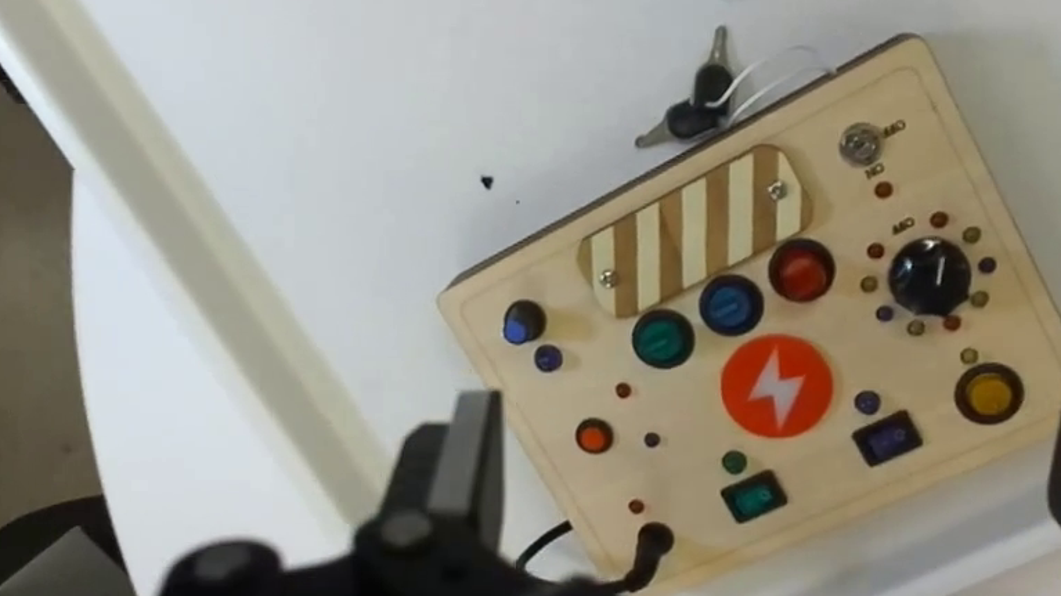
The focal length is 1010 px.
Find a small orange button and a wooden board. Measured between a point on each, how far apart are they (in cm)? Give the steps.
Small orange button: at (591, 433), depth ≈ 38.6 cm
Wooden board: at (666, 477), depth ≈ 38.9 cm
Gap in the image plane ≈ 3.3 cm
Depth gap = 38.9 - 38.6 = 0.3 cm
Straight-line distance = sqrt(gap in the image plane^2 + depth gap^2) = sqrt(3.3^2 + 0.3^2) = 3.3 cm
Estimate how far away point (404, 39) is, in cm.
38.9
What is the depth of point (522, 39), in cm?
38.2
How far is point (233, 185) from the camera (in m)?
0.421
